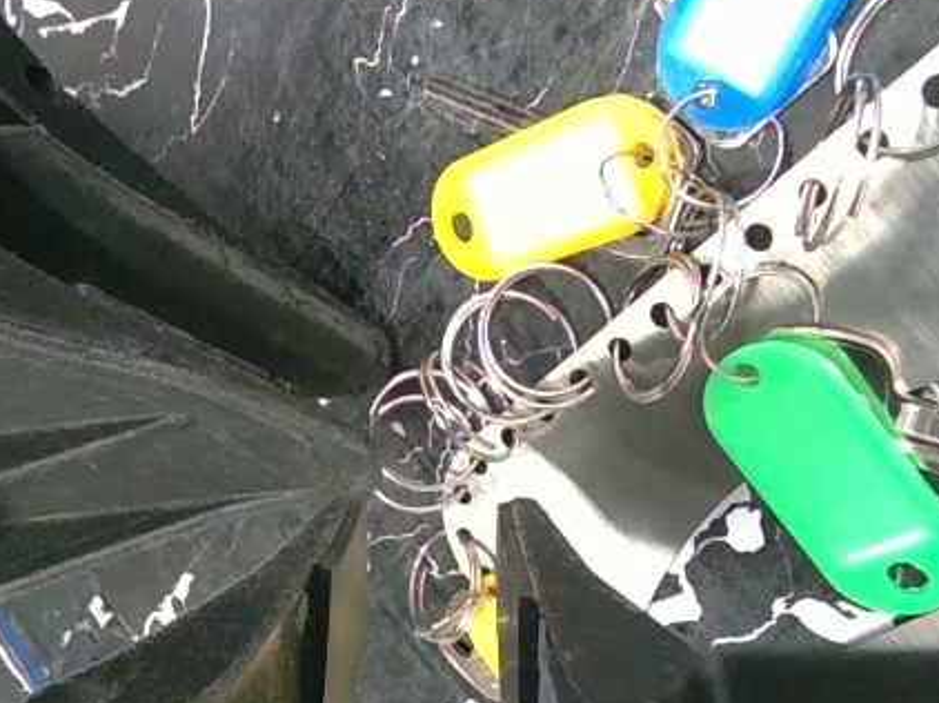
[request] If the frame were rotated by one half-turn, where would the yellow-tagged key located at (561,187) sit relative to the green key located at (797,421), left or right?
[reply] Right
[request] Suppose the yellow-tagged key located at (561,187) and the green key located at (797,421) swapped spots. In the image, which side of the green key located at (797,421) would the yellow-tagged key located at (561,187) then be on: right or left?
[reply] Right
